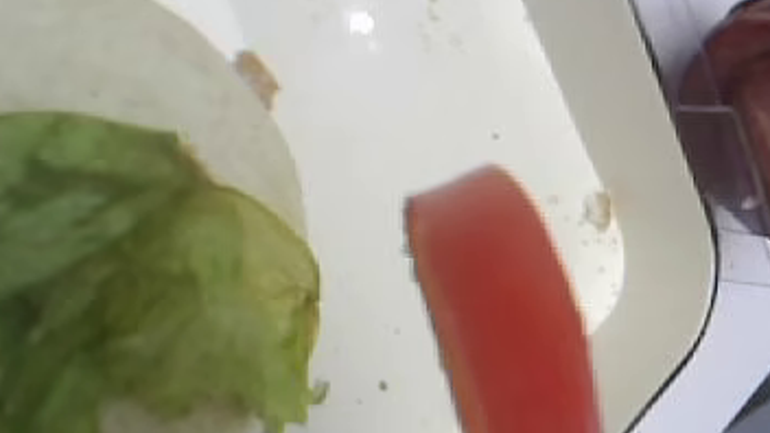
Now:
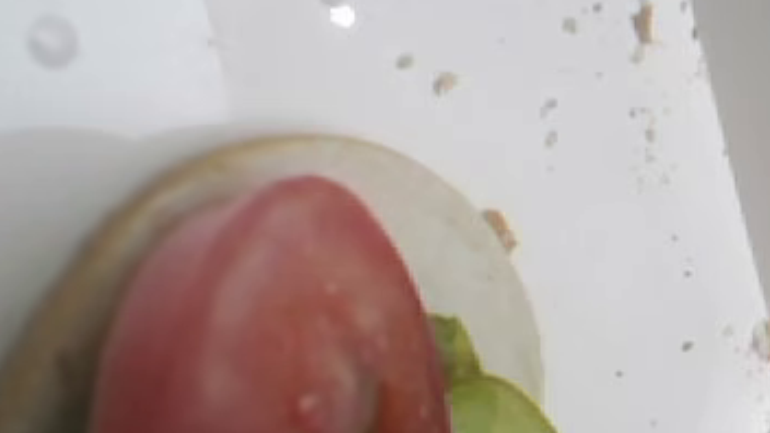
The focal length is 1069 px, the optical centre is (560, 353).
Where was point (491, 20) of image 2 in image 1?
out of view
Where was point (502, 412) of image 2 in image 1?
[248, 228]
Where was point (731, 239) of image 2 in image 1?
[545, 106]
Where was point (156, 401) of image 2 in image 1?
out of view
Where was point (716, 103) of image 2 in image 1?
out of view
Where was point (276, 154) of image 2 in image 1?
out of view
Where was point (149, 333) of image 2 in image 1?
out of view
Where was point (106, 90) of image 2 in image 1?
out of view
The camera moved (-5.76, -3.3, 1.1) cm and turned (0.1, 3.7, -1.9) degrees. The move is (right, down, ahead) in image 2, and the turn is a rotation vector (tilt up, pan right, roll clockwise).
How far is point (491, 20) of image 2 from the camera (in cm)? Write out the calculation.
Match in image 1: out of view, so can't triangulate
Depth by eye ≈ 17.8 cm
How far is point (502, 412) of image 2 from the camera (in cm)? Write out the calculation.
Match in image 1: (248, 228)
Lens distortion: small
Corrected for the turn = (248, 228) rotated by (-0.1, -3.7, 1.9) degrees = (176, 216)
Parallax in x = 176 - 502 = -326 px
Pixels from centre = 176 - 560 = -384 px
Depth = (focal length × move right - pixels from centre × move ahead) / parallax = (1069 × (-5.76) - (-384) × 1.1) / (-326) = (-6157.44 - (-422.4)) / (-326) = -5735.04 / (-326) = 17.6 cm
